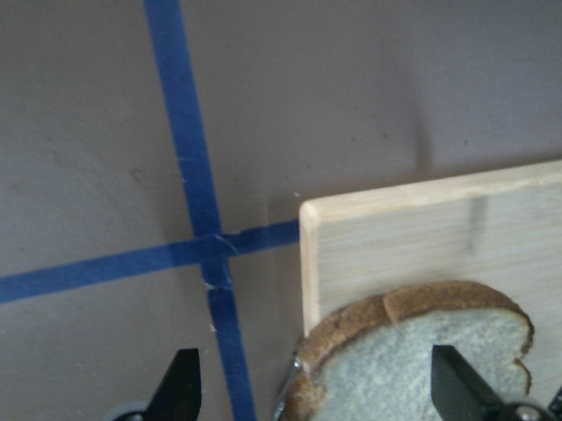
- From the wrist camera's point of view, how high or low is the cutting board at (486, 228) relative to the gripper's aim?
A) down 5.2 centimetres
B) up 5.2 centimetres
- B
- Left/right offset of the bread at (365, 357) with respect to the end effector? In cm, please.
- Right 1.8 centimetres.
- Estimate the distance between the camera and the cutting board at (486, 228).
A) 30.0 centimetres
B) 15.1 centimetres
- B
- Does the cutting board at (486, 228) lie on the left-hand or right-hand side of the gripper?
A) left
B) right
- B
